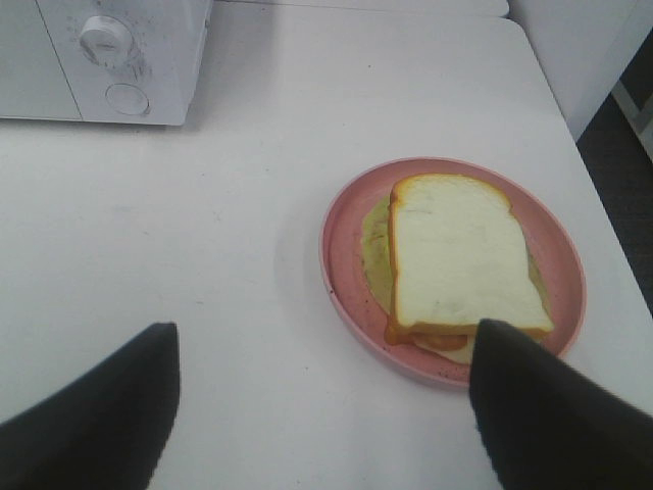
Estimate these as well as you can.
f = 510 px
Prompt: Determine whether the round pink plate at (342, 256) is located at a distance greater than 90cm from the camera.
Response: No.

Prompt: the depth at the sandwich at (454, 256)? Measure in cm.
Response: 37.8cm.

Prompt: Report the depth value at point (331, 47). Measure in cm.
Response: 60.4cm.

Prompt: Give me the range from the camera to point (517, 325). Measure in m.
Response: 0.350m.

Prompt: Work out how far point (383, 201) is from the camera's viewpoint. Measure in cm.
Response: 43.4cm.

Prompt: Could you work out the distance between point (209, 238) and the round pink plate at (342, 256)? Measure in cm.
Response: 11.4cm.

